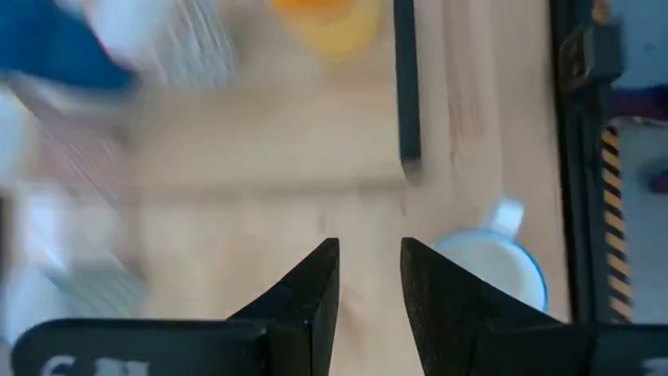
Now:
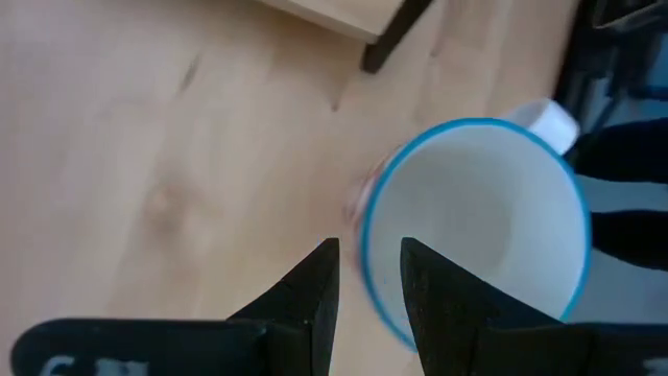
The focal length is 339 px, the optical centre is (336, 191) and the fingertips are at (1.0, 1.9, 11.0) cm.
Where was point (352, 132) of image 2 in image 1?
[420, 224]
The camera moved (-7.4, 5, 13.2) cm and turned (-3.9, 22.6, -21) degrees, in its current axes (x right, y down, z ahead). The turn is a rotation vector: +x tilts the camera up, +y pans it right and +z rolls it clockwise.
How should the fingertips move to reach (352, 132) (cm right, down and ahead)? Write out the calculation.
Same point in image 1: (420, 224)
Lens distortion: small
With the camera's turn undone = (420, 224) rotated by (3.9, -22.6, 21) degrees = (274, 204)
Parallax in x = 274 − 352 = -78 px
Pixels from centre = 274 − 336 = -62 px
Depth = (focal length × move right − pixels from centre × move ahead) / parallax = (339 × (-7.4) − (-62) × 13.2) / (-78) = (-2508.6 − (-818.4)) / (-78) = -1690.2 / (-78) = 21.7 cm
Right of the camera = (x − centre x) × depth / focal length = (352 − 336) × 21.7 / 339 = 1.0 cm
Down from the camera = (y − centre y) × depth / focal length = (132 − 191) × 21.7 / 339 = -3.8 cm
From the fingertips = (right, down, depth) − fingertips = (1.0, -3.8, 21.7) − (1.0, 1.9, 11.0) = (0.0, -5.7, 10.7) cm
Between the fingers? no
